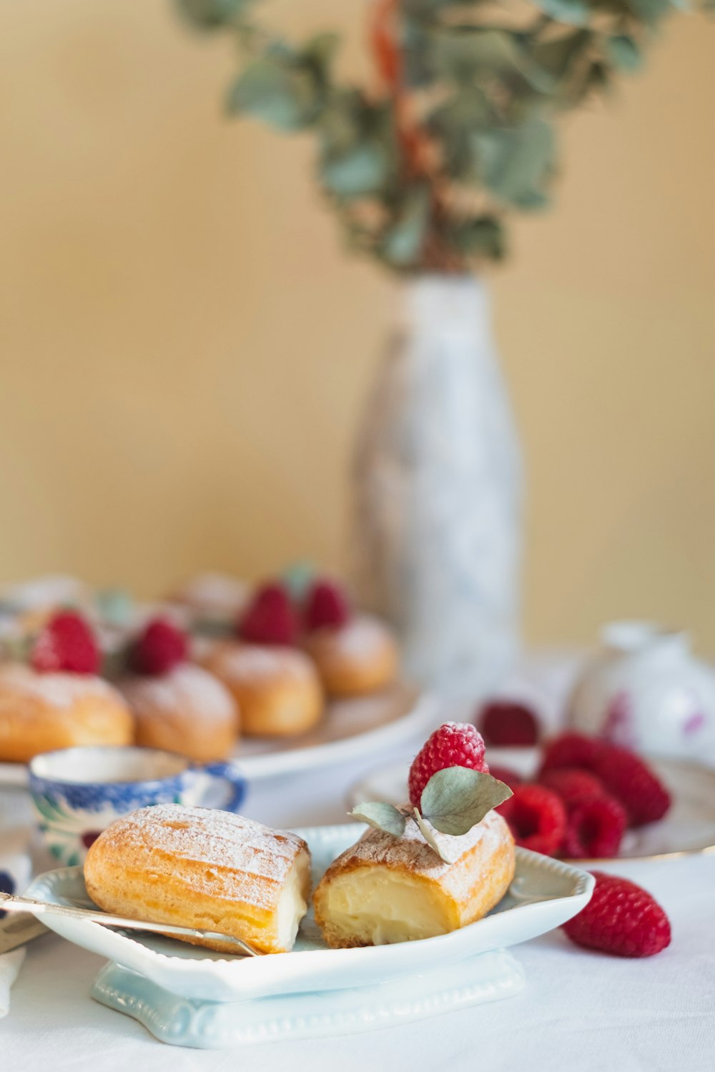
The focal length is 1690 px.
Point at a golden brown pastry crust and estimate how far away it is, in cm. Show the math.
Position in the image: (199, 872)
Edge pixels: (87, 855), (308, 890)
Span in the image = √((308 - 87)² + (890 - 855)²) = 224 px
True span ≈ 6.4 cm
Depth = focal length · true span / span in the image = 1690 · 6.4 / 224 = 48.3 cm
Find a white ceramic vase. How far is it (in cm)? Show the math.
Position in the image: (440, 491)
Edge pixels: (431, 276), (447, 690)
Span in the image = √((447 - 431)² + (690 - 276)²) = 414 px
True span ≈ 23.1 cm
Depth = focal length · true span / span in the image = 1690 · 23.1 / 414 = 94.3 cm
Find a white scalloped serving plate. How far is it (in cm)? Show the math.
Position in the image: (311, 956)
Edge pixels: (49, 926), (585, 900)
Span in the image = √((585 - 49)² + (926 - 900)²) = 537 px
True span ≈ 15.1 cm
Depth = focal length · true span / span in the image = 1690 · 15.1 / 537 = 47.5 cm
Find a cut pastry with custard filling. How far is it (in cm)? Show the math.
Position in the image: (412, 885)
Edge pixels: (317, 912), (513, 855)
Span in the image = √((513 - 317)² + (912 - 855)²) = 204 px
True span ≈ 6.0 cm
Depth = focal length · true span / span in the image = 1690 · 6.0 / 204 = 49.7 cm
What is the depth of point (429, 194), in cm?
91.6
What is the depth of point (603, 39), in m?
0.840
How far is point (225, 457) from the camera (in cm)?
131.2
